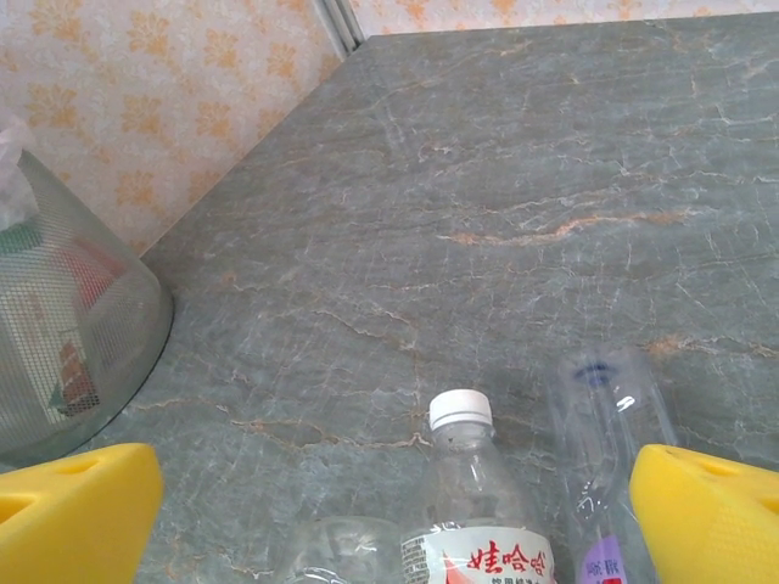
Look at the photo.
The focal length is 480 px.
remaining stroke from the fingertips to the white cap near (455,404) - 12 centimetres
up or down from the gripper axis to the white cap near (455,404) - Down
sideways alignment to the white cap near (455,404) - Right: 3 centimetres
